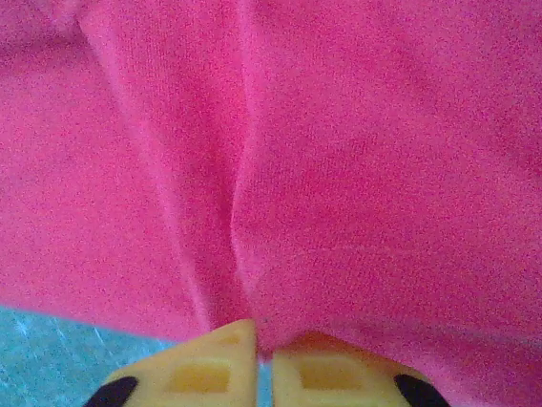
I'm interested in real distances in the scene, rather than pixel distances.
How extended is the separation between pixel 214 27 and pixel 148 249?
7.7 centimetres

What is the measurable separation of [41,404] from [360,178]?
7.27 inches

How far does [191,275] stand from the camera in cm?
12.3

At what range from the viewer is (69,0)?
4.58 inches

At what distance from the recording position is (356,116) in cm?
10.3

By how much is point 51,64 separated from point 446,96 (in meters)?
0.133

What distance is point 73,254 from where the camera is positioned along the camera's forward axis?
141mm

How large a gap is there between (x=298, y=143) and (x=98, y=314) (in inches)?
3.98

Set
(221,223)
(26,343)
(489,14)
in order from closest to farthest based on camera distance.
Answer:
(489,14) → (221,223) → (26,343)

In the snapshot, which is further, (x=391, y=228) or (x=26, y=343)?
(x=26, y=343)

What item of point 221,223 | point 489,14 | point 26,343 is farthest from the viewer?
point 26,343

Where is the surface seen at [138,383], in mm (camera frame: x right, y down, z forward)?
(-22, 30, 62)

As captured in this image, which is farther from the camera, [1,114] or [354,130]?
[1,114]

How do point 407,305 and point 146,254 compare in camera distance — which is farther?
point 146,254

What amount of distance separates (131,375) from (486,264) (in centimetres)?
9.2

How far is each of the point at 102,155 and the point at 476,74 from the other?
122 millimetres

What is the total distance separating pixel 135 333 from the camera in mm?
140

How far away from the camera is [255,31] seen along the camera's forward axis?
105mm

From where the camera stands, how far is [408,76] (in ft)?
0.330

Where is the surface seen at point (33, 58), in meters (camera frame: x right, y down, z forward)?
(-0.087, -0.053, 0.132)

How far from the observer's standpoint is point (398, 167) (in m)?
0.104

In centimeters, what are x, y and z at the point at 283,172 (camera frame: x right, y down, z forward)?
(0.4, -0.9, 10.8)

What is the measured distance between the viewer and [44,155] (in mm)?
138
